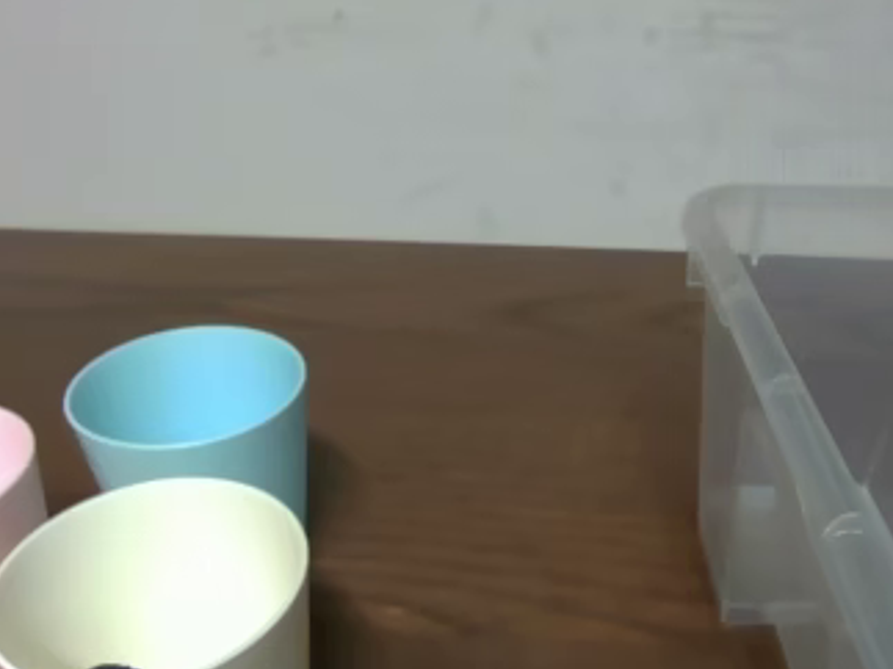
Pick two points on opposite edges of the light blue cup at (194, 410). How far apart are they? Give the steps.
Physical size ≈ 7.8 cm
Opposite edges: (68, 391), (306, 428)
Size in pixels = √((306 − 68)² + (428 − 391)²) = 241 px
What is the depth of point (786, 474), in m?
0.194
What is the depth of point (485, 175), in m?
0.590
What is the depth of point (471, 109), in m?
0.567
